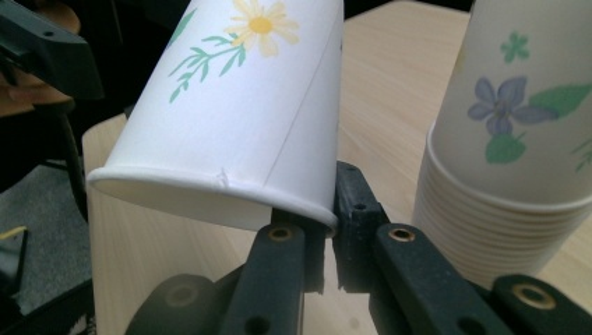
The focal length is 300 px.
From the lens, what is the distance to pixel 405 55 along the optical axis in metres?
0.42

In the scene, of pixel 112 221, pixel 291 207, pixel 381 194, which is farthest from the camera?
pixel 112 221

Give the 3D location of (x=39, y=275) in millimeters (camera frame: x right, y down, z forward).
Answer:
(-1045, 444, 1232)

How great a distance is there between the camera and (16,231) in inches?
53.66

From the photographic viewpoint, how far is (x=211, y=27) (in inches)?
3.28

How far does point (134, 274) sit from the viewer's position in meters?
0.24

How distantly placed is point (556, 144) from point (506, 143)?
14 millimetres

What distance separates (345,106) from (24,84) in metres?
0.28

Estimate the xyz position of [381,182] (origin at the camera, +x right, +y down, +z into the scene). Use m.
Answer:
(0.076, 0.013, 0.267)

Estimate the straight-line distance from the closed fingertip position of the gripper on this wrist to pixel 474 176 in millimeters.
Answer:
64

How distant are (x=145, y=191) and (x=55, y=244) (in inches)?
65.00

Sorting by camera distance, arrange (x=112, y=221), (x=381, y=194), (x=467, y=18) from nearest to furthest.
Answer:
(x=381, y=194) → (x=112, y=221) → (x=467, y=18)

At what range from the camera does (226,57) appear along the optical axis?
80 mm

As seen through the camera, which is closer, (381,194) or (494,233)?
(494,233)

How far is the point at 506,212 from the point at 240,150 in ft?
0.37

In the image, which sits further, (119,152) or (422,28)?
(422,28)

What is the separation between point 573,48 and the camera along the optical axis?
8.4 centimetres

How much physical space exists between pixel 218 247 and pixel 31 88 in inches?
6.46

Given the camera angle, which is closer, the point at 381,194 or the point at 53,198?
the point at 381,194

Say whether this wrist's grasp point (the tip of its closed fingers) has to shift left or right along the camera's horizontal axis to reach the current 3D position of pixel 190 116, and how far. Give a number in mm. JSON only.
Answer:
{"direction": "left", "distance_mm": 34}

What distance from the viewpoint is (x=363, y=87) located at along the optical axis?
38.0 cm

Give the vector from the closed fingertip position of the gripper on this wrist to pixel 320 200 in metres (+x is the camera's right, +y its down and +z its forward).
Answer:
(-0.002, 0.003, -0.029)

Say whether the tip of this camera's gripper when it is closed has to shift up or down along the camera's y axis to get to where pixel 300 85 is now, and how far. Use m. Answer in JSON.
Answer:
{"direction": "up", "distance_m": 0.029}

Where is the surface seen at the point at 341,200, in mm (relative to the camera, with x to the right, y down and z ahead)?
(13, 10, 88)

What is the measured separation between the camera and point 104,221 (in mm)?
293

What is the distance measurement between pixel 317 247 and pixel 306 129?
0.03m

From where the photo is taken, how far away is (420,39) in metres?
0.45
